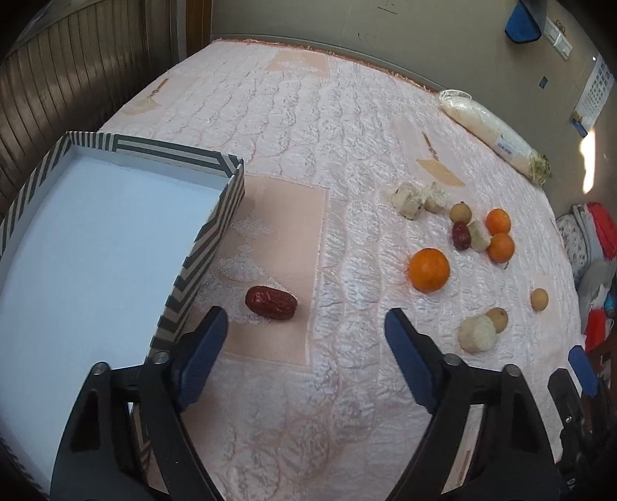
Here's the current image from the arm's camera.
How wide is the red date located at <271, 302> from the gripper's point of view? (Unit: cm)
2 cm, roughly.
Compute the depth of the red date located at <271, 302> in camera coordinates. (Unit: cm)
Looks like 12 cm.
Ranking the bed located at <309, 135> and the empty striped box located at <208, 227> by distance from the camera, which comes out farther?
The more distant is the bed.
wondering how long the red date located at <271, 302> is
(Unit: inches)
About 1 in.
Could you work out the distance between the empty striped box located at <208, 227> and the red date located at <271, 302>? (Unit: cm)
Estimated: 5 cm.
